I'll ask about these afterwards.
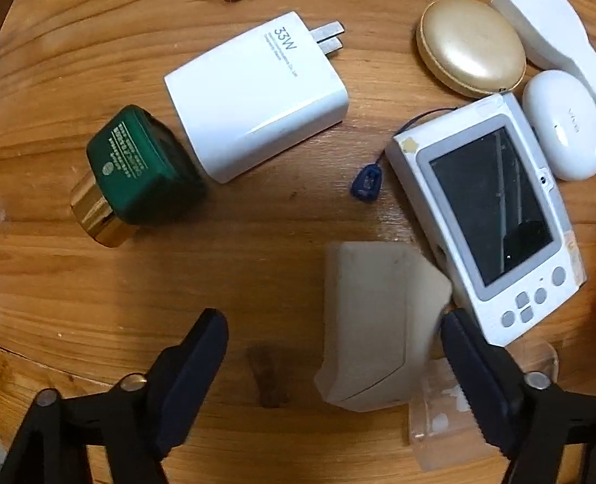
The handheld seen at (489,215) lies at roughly 4.0 in from the camera.
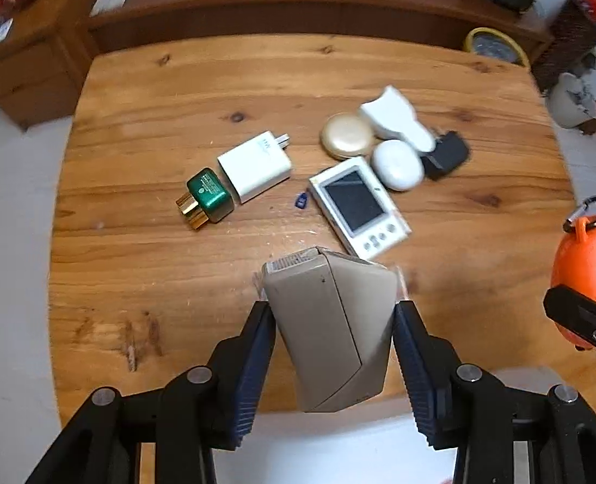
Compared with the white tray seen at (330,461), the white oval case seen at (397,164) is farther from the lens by 1.9 in.
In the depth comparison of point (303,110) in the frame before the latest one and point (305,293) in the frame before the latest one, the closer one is point (303,110) in the frame before the latest one.
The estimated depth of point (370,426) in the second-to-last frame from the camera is 5.2 in.
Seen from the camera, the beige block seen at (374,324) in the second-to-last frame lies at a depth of 4.1 in.
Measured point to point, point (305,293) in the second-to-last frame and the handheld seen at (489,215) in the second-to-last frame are 3.0 in apart.
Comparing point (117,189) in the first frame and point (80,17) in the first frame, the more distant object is point (80,17) in the first frame.
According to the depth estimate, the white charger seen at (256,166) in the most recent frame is 11.4 in from the camera.
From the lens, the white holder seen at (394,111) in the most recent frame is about 12.7 in away.
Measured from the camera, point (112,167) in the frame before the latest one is 3.7 in away.
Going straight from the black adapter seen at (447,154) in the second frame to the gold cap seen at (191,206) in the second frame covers 10.0 in.
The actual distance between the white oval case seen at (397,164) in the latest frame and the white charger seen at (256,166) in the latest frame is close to 5.3 in.
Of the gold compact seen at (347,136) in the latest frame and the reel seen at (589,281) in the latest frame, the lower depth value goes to the reel.
